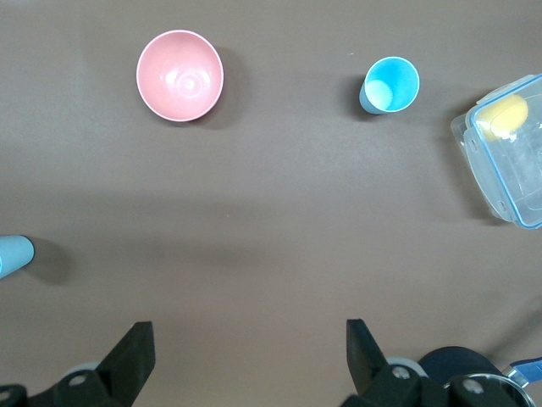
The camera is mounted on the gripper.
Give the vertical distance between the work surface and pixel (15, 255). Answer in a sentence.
Its height is 5.0 centimeters.
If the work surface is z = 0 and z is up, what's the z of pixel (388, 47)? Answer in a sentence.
It's 0.0 centimeters up.
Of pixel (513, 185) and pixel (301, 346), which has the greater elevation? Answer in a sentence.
It's pixel (513, 185).
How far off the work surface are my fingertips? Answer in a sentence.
The drop is 40.3 centimeters.
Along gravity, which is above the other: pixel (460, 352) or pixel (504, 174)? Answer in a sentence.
Pixel (504, 174) is higher.
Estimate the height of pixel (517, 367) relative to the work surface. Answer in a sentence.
Its height is 6.8 centimeters.
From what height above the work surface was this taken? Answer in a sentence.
It's 55.9 centimeters up.
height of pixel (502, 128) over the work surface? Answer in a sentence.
It's 6.1 centimeters up.
